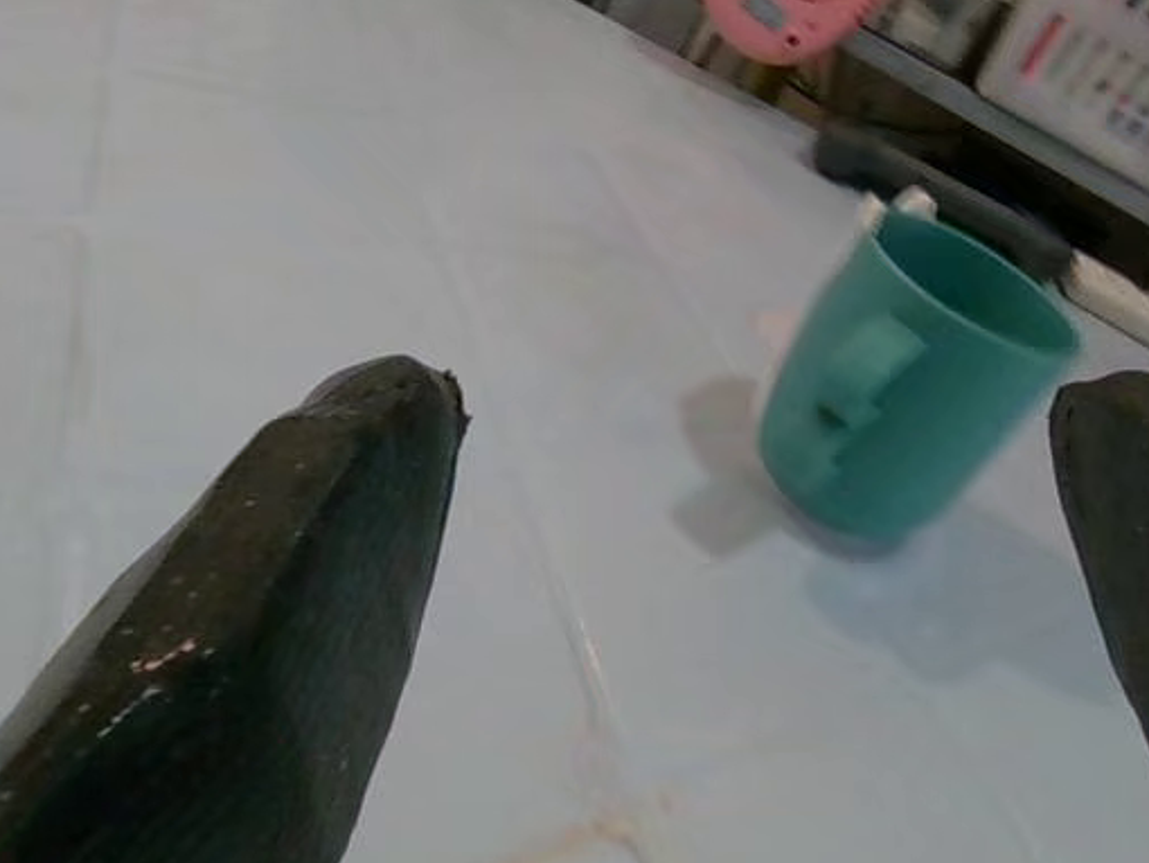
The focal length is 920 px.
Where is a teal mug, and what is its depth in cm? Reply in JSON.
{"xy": [927, 348], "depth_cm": 26.6}
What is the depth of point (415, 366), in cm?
9.3
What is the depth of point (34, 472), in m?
0.206
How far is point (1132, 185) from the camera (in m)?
0.703
